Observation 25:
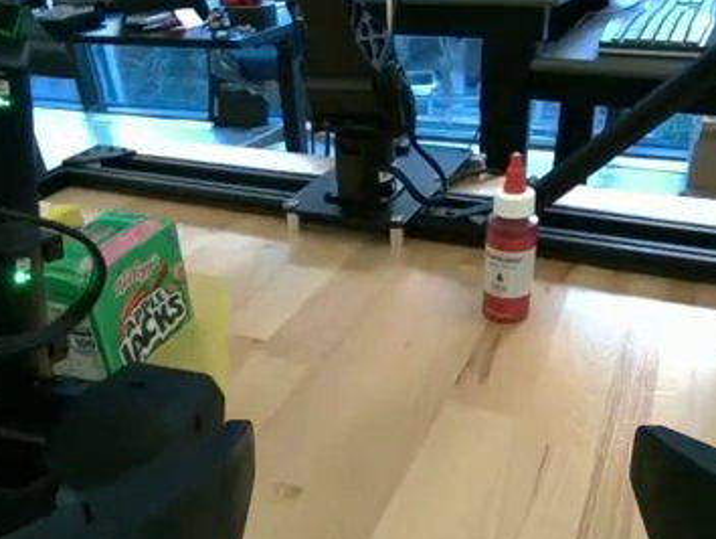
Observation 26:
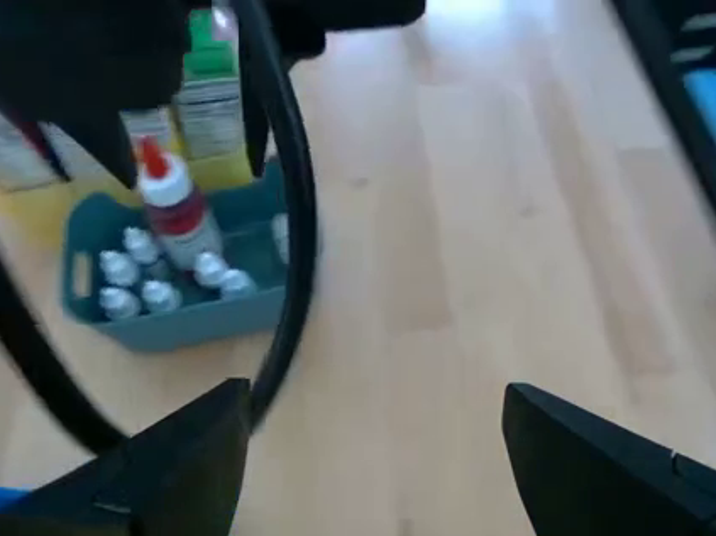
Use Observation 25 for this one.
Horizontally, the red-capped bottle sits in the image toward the right.
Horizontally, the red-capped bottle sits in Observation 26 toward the left.
